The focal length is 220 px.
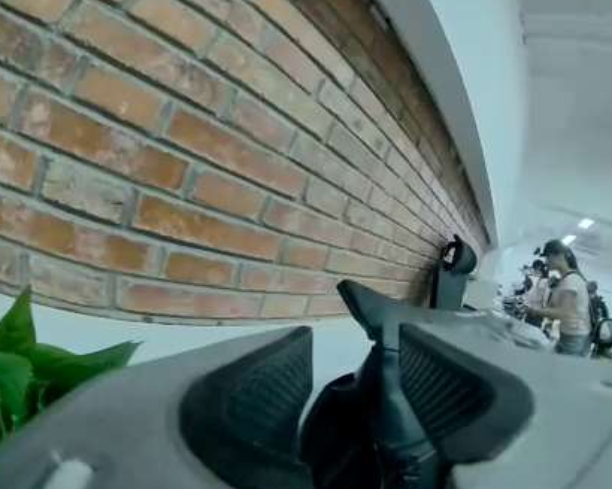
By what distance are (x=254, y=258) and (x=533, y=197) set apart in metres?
2.979

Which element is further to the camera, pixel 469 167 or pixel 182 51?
pixel 469 167

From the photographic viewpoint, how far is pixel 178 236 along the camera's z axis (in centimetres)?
30.6

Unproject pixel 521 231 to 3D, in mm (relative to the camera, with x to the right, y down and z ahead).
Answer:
(2353, -84, 1778)

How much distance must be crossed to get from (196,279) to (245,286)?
0.086 m

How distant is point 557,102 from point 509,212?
4.590 ft

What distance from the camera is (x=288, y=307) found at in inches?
18.75

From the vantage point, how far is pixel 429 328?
87 mm

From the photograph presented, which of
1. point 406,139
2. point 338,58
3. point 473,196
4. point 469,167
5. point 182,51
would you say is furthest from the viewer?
point 473,196

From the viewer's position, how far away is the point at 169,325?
1.096ft

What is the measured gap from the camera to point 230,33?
23.4 cm

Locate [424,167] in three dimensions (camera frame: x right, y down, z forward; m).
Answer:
(0.375, -0.247, 0.627)

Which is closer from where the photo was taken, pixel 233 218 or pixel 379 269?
pixel 233 218

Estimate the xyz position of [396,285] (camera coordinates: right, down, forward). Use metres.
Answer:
(0.317, 0.154, 0.761)

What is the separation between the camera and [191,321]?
0.359 metres

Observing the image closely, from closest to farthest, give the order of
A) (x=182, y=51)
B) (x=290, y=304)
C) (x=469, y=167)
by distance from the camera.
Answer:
1. (x=182, y=51)
2. (x=290, y=304)
3. (x=469, y=167)

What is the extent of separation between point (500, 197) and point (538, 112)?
1.880m

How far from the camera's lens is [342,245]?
513mm

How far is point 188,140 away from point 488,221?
177.7 cm

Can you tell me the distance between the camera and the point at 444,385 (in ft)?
0.214

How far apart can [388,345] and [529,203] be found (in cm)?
296.0

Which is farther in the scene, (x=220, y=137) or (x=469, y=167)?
(x=469, y=167)

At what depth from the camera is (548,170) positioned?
1.573 meters
